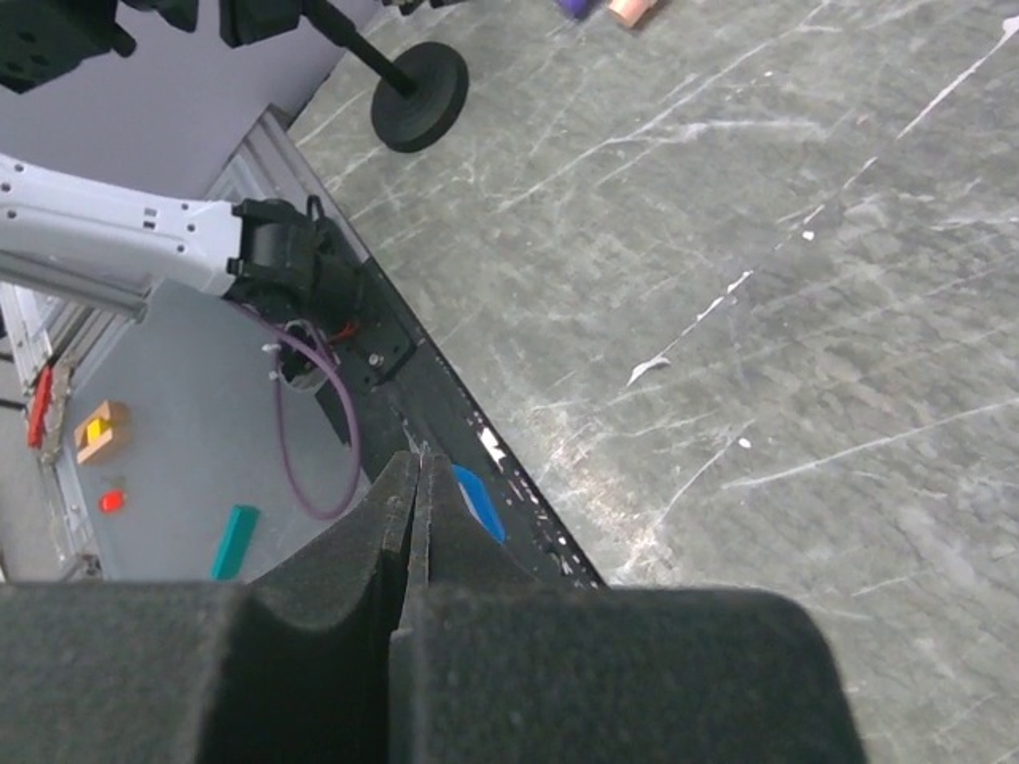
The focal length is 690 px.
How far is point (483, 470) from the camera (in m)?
0.553
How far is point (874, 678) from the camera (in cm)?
38.4
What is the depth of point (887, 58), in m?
0.445
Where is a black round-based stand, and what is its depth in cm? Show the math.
Location: (413, 118)
Endpoints: (388, 145), (453, 48)
Size in pixels = √((453 − 388)² + (145 − 48)²) = 117 px
Physical size ≈ 10.7 cm
Depth = focal length × physical size ÷ size in pixels = 690 × 10.7 ÷ 117 = 63.1 cm
